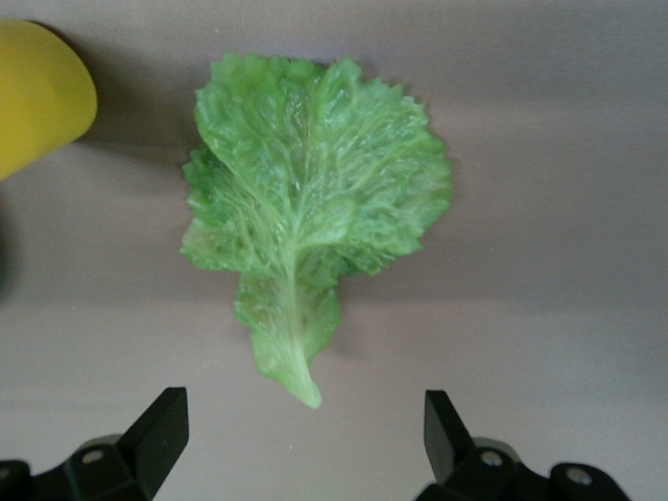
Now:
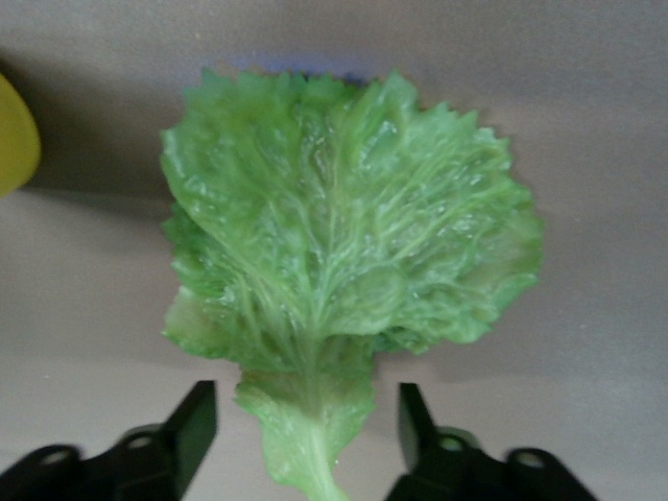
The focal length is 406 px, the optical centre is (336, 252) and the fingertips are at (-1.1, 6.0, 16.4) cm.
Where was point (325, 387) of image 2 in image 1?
[301, 297]
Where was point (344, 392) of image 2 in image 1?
[316, 305]
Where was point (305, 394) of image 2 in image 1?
[287, 298]
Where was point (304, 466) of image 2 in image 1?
[286, 358]
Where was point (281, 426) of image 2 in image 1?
[268, 328]
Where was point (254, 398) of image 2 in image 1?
[247, 305]
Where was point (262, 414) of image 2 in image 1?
[253, 321]
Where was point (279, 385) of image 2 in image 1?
[267, 291]
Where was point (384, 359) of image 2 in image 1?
[351, 293]
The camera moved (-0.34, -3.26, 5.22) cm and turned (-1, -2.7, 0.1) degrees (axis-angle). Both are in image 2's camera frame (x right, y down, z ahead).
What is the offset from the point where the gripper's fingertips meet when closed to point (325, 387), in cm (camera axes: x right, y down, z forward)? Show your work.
Match in image 1: (301, 297)
Lens distortion: small
With the camera's turn undone = (301, 297) rotated by (1, 2.7, -0.1) degrees = (320, 290)
Disparity in y = 290 − 387 = -97 px
Pixels from centre = 290 − 252 = 38 px
Depth = (focal length × move down − pixels from centre × move ahead) ÷ disparity = (406 × (-3.26) − 38 × 5.22) ÷ (-97) = (-1323.56 − 198.36) ÷ (-97) = -1521.92 ÷ (-97) = 15.7 cm
Right of the camera = (x − centre x) × depth ÷ focal length = (325 − 336) × 15.7 ÷ 406 = -0.4 cm
Down from the camera = (y − centre y) × depth ÷ focal length = (387 − 252) × 15.7 ÷ 406 = 5.2 cm
Offset = (right, down, depth) − fingertips = (-0.4, 5.2, 15.7) − (-1.1, 6.0, 16.4) = (0.7, -0.8, -0.7) cm
Is that point where the fingertips would close? yes
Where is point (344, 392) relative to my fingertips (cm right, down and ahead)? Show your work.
Match in image 1: (316, 305)
Lens distortion: small
With the camera's turn undone = (316, 305) rotated by (1, 2.7, -0.1) degrees = (335, 298)
Disparity in y = 298 − 392 = -94 px
Pixels from centre = 298 − 252 = 46 px
Depth = (focal length × move down − pixels from centre × move ahead) ÷ disparity = (406 × (-3.26) − 46 × 5.22) ÷ (-94) = (-1323.56 − 240.12) ÷ (-94) = -1563.68 ÷ (-94) = 16.6 cm
Right of the camera = (x − centre x) × depth ÷ focal length = (344 − 336) × 16.6 ÷ 406 = 0.3 cm
Down from the camera = (y − centre y) × depth ÷ focal length = (392 − 252) × 16.6 ÷ 406 = 5.7 cm
Offset = (right, down, depth) − fingertips = (0.3, 5.7, 16.6) − (-1.1, 6.0, 16.4) = (1.4, -0.3, 0.2) cm
Is that point where the fingertips would close? yes
